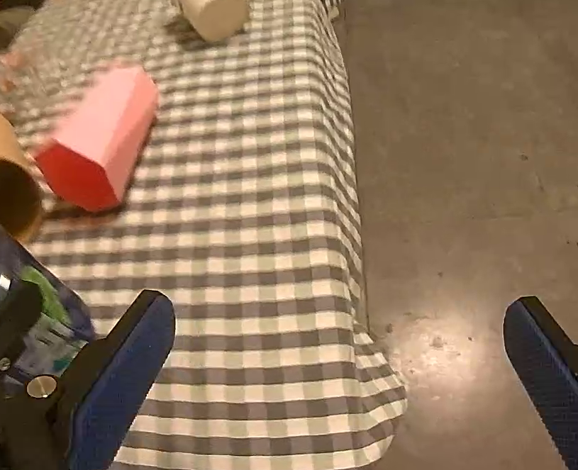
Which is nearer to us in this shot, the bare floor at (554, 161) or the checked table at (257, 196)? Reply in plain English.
That's the checked table.
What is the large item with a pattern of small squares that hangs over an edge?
A checkered tablecloth
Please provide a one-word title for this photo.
Tabletop
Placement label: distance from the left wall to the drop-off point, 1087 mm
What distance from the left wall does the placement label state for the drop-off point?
The placement label states a distance of 1087 mm from the left wall.
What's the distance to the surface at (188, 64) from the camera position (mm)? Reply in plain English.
Estimated at 360 mm.
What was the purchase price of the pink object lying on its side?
The price of the pink object cannot be determined from the photo.
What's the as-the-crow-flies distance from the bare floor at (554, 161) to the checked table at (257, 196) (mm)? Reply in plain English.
Around 853 mm.
